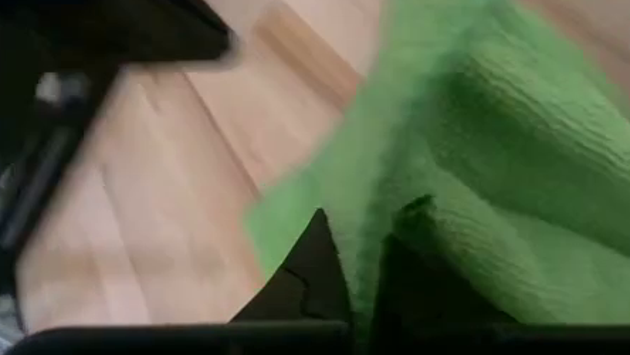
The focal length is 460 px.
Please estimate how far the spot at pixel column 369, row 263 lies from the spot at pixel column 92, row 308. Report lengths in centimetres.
37.5 cm

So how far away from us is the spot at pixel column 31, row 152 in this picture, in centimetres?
46.7 cm

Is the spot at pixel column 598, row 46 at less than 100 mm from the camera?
no

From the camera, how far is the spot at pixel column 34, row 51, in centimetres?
10.6 cm

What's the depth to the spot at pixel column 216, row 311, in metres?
0.285 m

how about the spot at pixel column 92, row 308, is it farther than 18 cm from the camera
yes

